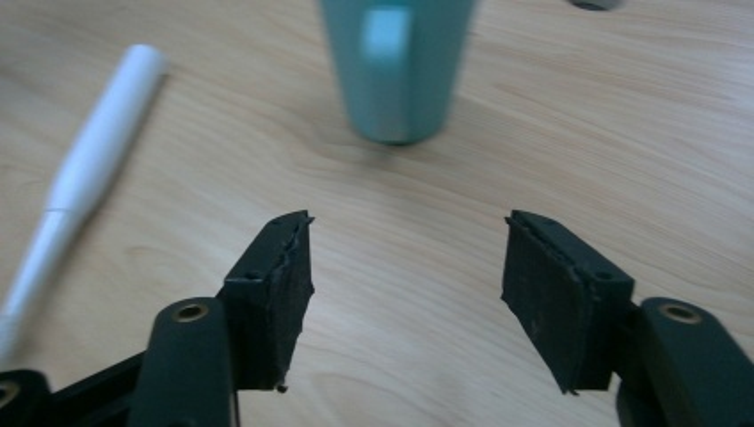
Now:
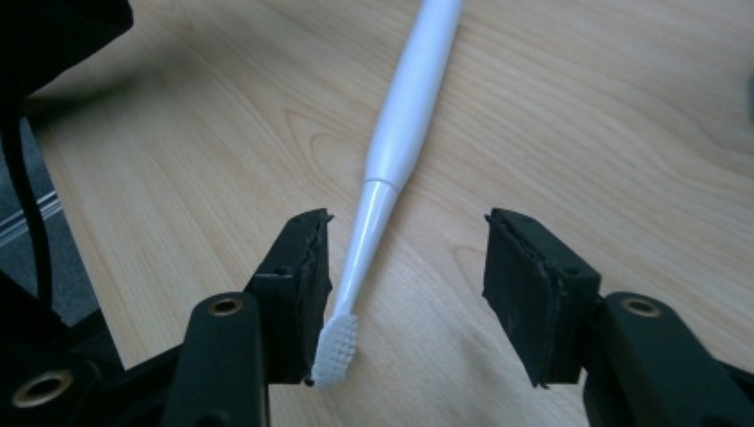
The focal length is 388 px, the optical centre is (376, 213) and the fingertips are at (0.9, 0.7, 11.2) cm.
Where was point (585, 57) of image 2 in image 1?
[256, 90]
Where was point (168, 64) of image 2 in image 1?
out of view
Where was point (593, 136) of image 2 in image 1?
[246, 148]
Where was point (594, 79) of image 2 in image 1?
[257, 105]
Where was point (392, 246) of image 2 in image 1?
[74, 259]
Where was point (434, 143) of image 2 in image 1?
[127, 173]
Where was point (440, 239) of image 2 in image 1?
[120, 245]
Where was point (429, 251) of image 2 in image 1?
[109, 256]
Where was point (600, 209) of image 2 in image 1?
[240, 200]
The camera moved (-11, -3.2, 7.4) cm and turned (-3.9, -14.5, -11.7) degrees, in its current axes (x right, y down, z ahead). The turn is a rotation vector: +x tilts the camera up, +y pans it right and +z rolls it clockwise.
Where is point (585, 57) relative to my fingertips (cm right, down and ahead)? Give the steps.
Same point in image 1: (256, 90)
Lens distortion: small
With the camera's turn undone = (256, 90) rotated by (3.9, 14.5, 11.7) degrees = (385, 54)
Disparity in x = 385 - 585 = -200 px
Pixels from centre = 385 - 376 = 9 px
Depth = (focal length * move right - pixels from centre * move ahead) / disparity = (388 * (-11) - 9 * 7.4) / (-200) = (-4268 - 66.6) / (-200) = -4334.6 / (-200) = 21.7 cm
Right of the camera = (x - centre x) * depth / focal length = (585 - 376) * 21.7 / 388 = 11.7 cm
Down from the camera = (y - centre y) * depth / focal length = (57 - 213) * 21.7 / 388 = -8.7 cm
Offset = (right, down, depth) - fingertips = (11.7, -8.7, 21.7) - (0.9, 0.7, 11.2) = (10.8, -9.4, 10.5) cm
Between the fingers? no
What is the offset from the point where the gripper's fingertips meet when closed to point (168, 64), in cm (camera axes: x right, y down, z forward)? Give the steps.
Same point in image 1: out of view, so can't triangulate
Depth by eye ≈ 27.3 cm
Right of the camera ≈ -14.8 cm
Down from the camera ≈ -10.5 cm
Offset = (right, down, depth) - fingertips = (-14.8, -10.5, 27.3) - (0.9, 0.7, 11.2) = (-15.7, -11.2, 16.1) cm
Between the fingers? no
